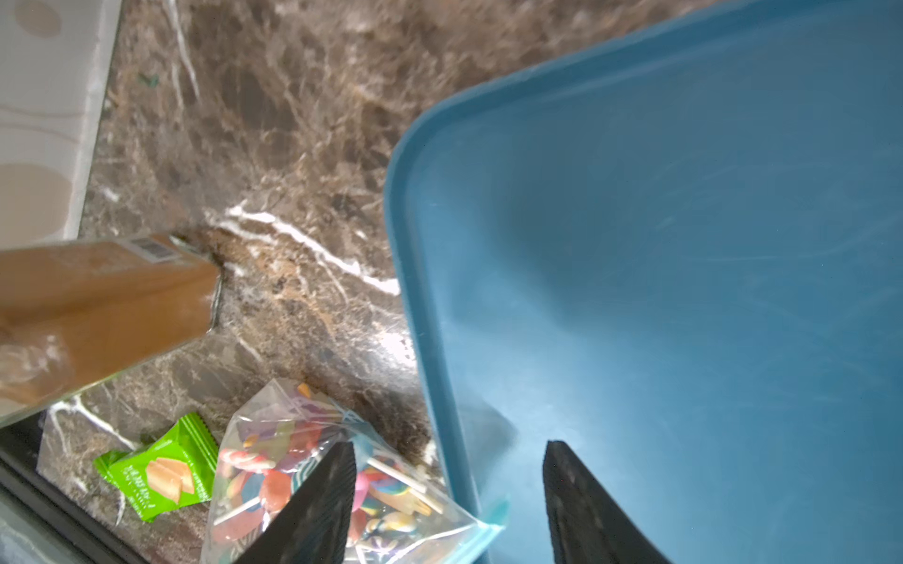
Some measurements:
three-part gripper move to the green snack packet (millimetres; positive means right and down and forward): (-172, 91, 59)
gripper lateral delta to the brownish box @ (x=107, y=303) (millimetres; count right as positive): -125
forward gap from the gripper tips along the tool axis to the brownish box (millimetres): 38
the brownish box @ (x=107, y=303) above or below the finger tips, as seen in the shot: above
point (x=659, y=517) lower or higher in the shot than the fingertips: lower
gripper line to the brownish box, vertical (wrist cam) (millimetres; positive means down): -29
